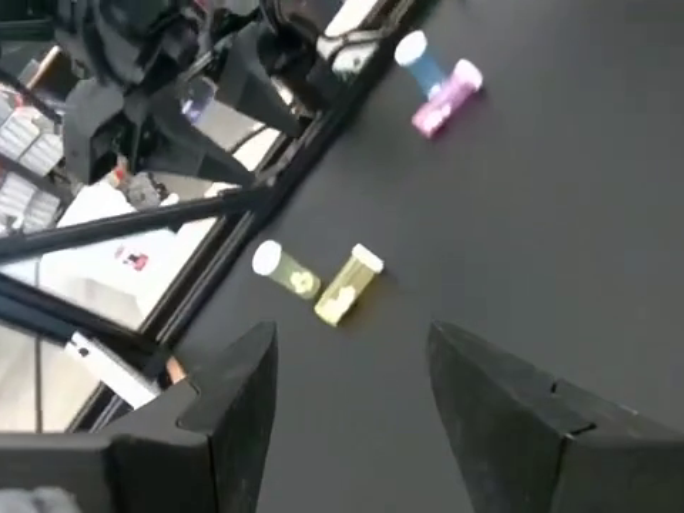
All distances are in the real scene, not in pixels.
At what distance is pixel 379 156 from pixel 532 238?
18.5 cm

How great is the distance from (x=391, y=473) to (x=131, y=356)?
322 millimetres

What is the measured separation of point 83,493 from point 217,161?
26.9 centimetres

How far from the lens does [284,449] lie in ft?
1.136

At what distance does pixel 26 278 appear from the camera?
404 millimetres

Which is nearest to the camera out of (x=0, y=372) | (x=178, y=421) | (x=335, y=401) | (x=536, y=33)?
(x=178, y=421)

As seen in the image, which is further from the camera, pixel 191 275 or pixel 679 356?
pixel 191 275

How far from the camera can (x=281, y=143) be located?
53.8 centimetres

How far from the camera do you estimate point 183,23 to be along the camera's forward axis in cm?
28.7

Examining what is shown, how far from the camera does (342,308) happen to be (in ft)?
1.203

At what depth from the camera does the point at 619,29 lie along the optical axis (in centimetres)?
34.7

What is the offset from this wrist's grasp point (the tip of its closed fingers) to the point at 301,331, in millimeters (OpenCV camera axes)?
(-38, 45, 288)

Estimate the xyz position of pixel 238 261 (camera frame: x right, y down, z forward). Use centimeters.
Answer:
(-11.6, 0.6, 50.6)

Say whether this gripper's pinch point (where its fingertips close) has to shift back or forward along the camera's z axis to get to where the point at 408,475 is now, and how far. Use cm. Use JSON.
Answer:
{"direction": "forward", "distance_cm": 17.1}

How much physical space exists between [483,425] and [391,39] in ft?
1.672

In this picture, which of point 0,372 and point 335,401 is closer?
point 335,401

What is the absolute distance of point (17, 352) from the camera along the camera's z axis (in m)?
3.266

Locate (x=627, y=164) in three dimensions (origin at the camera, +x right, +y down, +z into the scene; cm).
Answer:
(17.3, -5.6, 29.3)

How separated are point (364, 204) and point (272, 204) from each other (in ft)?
0.405

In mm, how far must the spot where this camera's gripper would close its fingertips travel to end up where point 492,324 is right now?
209

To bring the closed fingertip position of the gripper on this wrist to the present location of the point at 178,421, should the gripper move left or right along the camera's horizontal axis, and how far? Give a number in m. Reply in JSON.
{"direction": "left", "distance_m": 0.023}

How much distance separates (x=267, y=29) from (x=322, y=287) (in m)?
0.247

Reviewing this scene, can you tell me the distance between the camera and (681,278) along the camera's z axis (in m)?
0.246

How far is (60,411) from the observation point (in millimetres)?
2414

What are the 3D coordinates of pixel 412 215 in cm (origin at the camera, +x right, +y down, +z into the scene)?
(5.6, -3.3, 38.2)

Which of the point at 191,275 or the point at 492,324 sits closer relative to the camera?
the point at 492,324

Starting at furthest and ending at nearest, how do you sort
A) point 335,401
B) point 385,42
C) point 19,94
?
point 19,94, point 385,42, point 335,401
